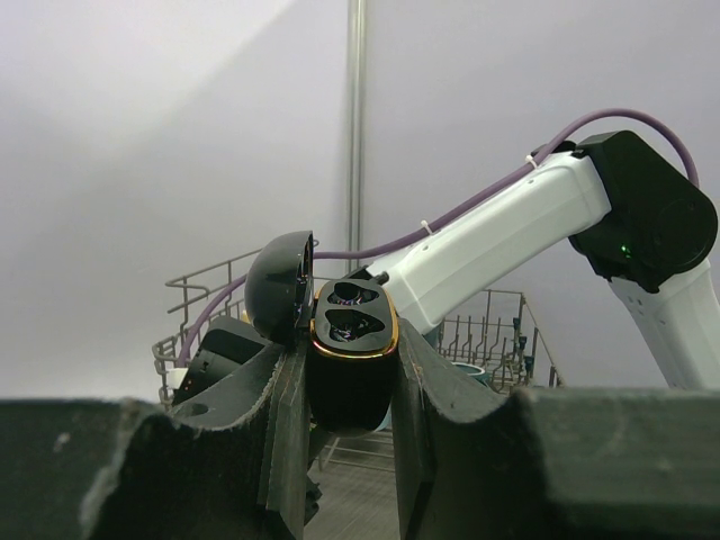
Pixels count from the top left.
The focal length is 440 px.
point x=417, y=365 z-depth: 10.0 centimetres
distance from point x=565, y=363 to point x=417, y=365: 82.8 centimetres
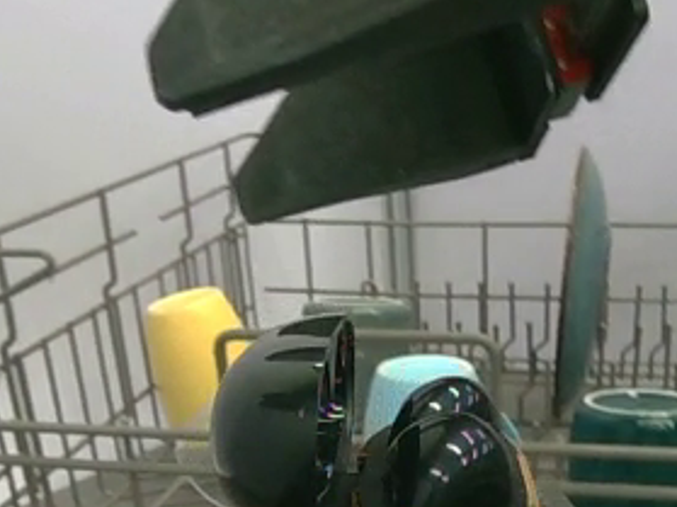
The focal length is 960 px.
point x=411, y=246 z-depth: 107.5 centimetres
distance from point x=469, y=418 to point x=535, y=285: 86.6 centimetres
